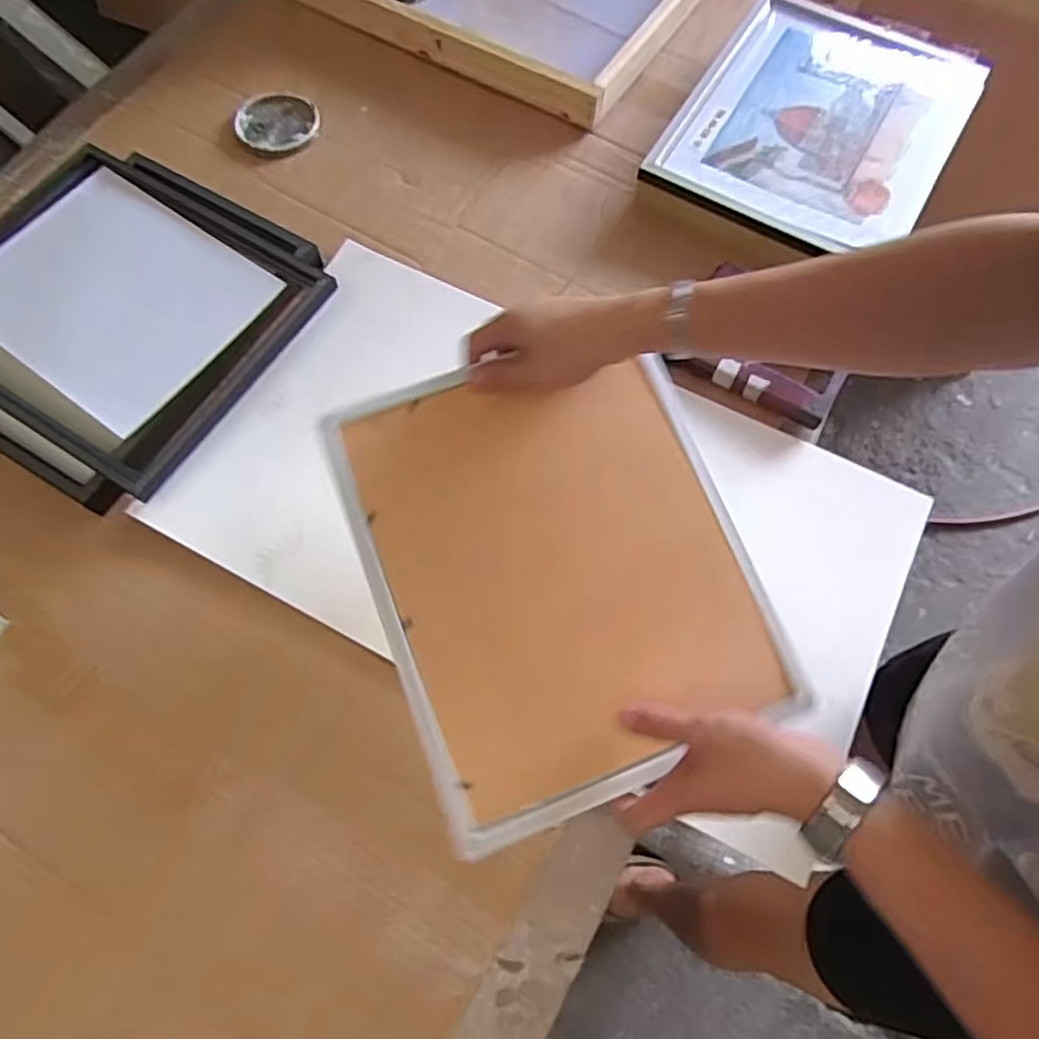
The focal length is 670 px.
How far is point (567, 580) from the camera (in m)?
0.474
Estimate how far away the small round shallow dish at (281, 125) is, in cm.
76.2
